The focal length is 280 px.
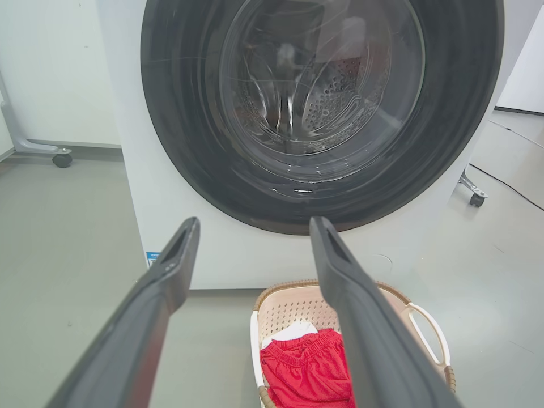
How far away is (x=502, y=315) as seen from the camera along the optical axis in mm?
709

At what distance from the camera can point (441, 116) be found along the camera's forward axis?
0.440 m

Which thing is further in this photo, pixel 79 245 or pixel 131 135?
pixel 79 245

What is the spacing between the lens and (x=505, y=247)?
965 millimetres

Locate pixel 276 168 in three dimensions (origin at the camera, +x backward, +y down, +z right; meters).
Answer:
(-0.470, -0.059, 0.008)

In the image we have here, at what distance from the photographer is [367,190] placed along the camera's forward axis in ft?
1.607

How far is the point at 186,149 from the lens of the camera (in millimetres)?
406

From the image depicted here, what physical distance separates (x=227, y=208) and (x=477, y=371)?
2.051ft

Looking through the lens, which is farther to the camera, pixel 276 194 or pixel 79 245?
pixel 79 245

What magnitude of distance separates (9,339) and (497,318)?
111.8cm

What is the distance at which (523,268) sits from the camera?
88.6 centimetres

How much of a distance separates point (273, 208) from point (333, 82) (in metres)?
0.221

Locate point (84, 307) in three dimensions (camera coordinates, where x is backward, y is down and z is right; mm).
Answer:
(-573, 231, -418)

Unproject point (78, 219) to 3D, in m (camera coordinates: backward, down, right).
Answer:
(-0.813, 0.048, -0.602)

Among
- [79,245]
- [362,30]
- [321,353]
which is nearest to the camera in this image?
[362,30]

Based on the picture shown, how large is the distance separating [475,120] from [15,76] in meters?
1.422

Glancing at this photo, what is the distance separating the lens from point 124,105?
388 millimetres

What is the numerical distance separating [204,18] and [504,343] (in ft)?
2.901

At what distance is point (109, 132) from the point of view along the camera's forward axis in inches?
44.44

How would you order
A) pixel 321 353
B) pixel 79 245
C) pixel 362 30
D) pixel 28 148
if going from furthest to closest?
pixel 28 148, pixel 79 245, pixel 321 353, pixel 362 30

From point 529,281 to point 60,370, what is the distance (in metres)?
1.230

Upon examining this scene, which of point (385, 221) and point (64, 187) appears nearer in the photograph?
point (385, 221)

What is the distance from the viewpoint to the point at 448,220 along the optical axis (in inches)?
41.70
